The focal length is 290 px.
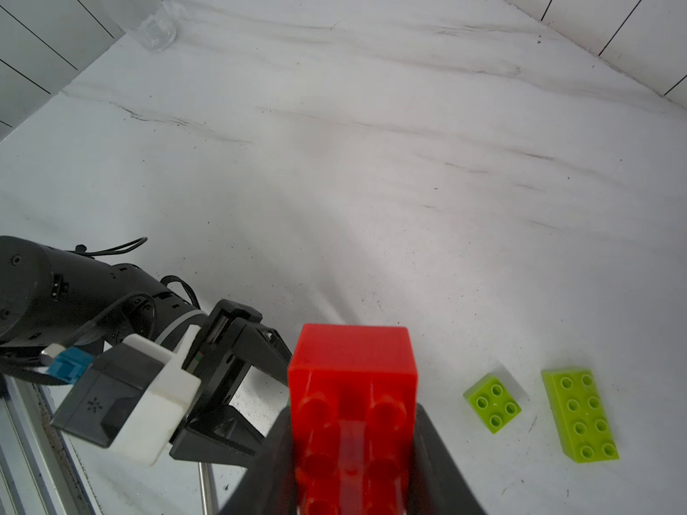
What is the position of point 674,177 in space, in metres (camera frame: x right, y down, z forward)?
(0.329, -0.075, 0.278)

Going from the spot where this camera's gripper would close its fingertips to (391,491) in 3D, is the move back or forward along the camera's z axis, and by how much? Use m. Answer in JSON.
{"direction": "back", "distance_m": 0.019}

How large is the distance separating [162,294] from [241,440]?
124mm

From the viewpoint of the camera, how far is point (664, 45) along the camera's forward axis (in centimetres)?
27.1

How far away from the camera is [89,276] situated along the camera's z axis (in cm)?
19.3

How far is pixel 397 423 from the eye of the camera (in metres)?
0.075

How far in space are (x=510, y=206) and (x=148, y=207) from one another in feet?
1.410

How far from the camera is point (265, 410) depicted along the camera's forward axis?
29.2 cm

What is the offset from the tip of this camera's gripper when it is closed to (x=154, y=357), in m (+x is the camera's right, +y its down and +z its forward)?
(-0.098, -0.004, 0.052)

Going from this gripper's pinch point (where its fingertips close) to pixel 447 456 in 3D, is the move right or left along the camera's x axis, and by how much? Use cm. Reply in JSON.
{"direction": "right", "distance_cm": 2.2}

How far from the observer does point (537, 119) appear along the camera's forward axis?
12.42 inches

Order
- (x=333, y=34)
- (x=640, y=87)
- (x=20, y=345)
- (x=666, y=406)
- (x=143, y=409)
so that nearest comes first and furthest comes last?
(x=143, y=409) → (x=20, y=345) → (x=666, y=406) → (x=640, y=87) → (x=333, y=34)

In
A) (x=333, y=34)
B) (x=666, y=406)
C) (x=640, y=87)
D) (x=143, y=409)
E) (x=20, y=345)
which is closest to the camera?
(x=143, y=409)

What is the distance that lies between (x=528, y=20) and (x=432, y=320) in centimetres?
36.3

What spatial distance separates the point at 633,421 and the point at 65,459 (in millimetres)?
556

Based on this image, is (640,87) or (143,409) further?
(640,87)

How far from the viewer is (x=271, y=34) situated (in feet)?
1.341

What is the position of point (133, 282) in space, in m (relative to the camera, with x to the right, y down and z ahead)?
(-0.161, 0.018, 0.225)

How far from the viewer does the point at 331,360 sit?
7.8cm

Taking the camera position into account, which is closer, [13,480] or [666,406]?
[666,406]

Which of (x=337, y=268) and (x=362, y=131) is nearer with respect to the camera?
(x=337, y=268)

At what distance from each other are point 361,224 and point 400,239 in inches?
1.80

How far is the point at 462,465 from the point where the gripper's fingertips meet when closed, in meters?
0.224

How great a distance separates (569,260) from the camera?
27.7 centimetres

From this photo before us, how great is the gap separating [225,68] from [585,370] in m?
0.534

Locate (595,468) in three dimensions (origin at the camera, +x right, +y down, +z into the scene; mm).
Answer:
(212, 165, 236)

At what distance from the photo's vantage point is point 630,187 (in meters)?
0.283
